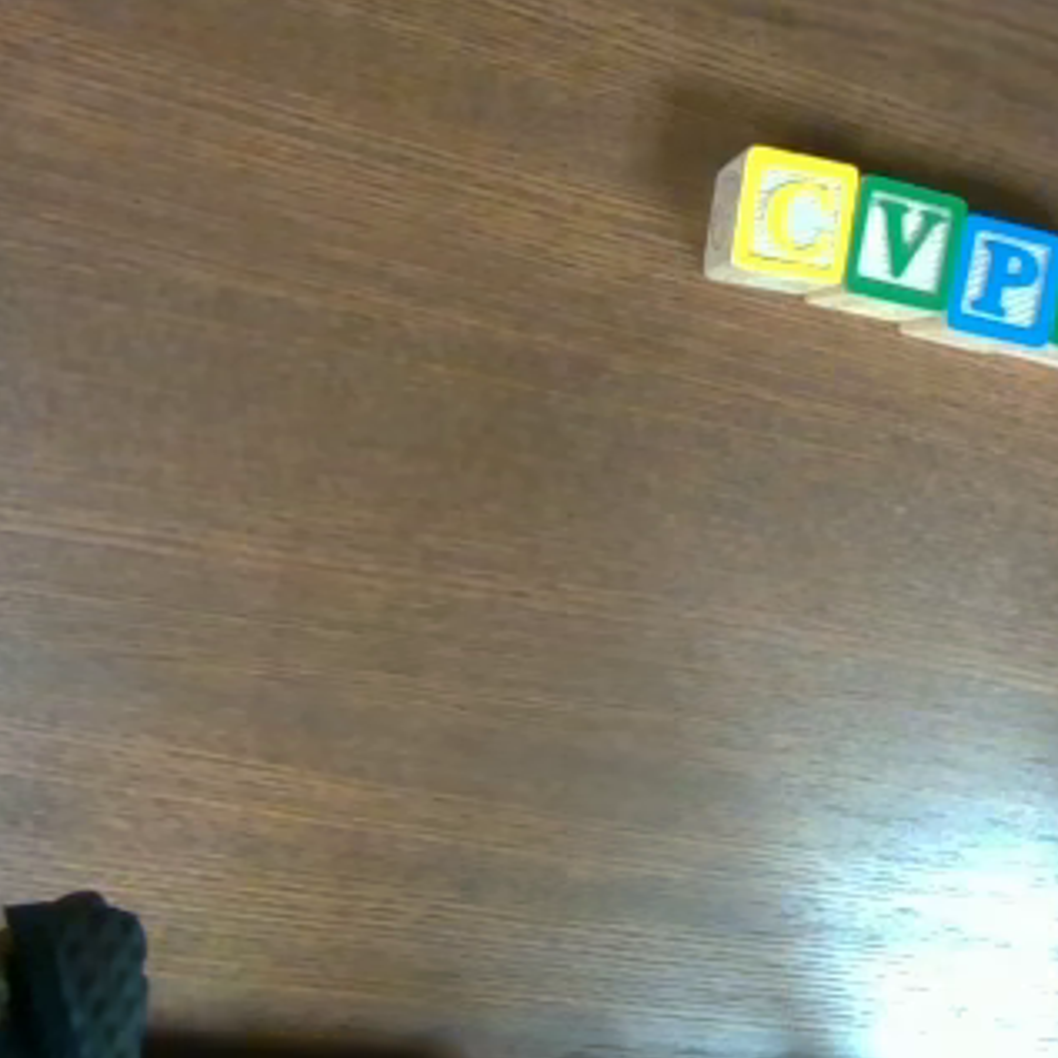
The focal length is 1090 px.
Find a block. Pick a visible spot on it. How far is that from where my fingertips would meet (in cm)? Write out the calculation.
Where the fingertips would meet: at (665, 949), depth ≈ 9.5 cm
Block: at (782, 195), depth ≈ 27.0 cm
Ahead = object depth - fingertip depth = 27.0 - 9.5 = 17.5 cm
Right of the fingertips ≈ 2.7 cm
Down from the fingertips ≈ -12.6 cm
Straight-line distance = √(ahead² + right² + down²) = √(17.5² + 2.7² + (-12.6)²) = 21.7 cm
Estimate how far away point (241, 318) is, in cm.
27.4
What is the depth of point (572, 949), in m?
0.320
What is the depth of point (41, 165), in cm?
25.8
